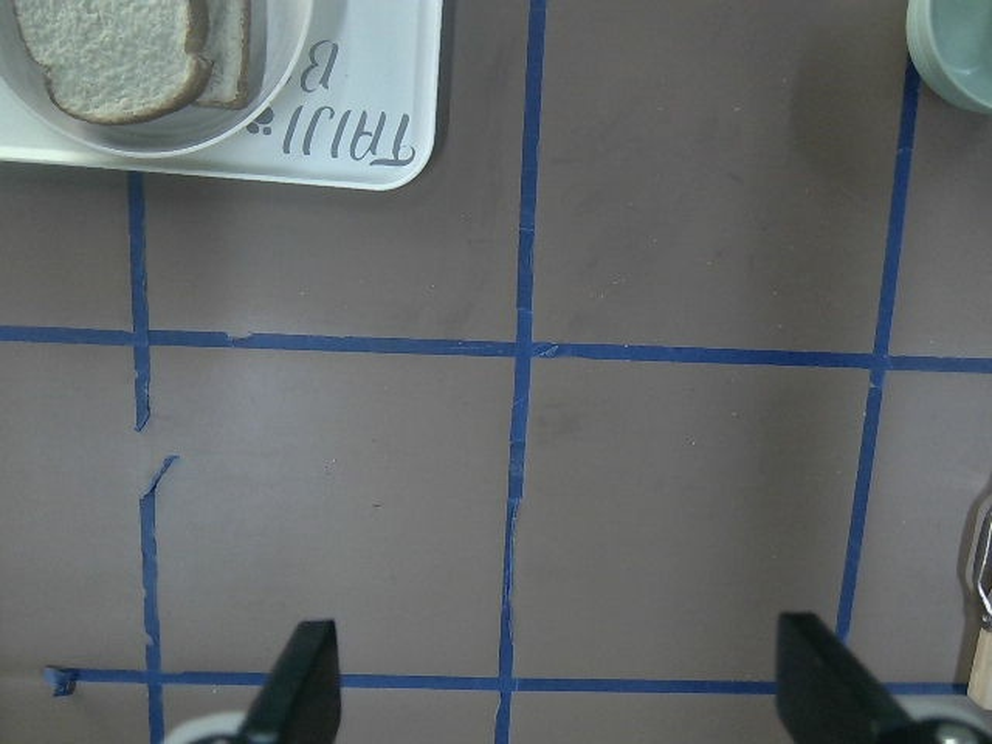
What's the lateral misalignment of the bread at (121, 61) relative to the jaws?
8.8 inches to the left.
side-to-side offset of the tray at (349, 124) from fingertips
4.1 inches to the left.
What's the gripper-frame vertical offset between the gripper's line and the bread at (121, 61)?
8.0 inches up.
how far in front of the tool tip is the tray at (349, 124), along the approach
11.8 inches.
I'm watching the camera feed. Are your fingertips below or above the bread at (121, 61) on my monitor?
Below.
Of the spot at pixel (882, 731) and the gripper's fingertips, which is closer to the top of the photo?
The gripper's fingertips.
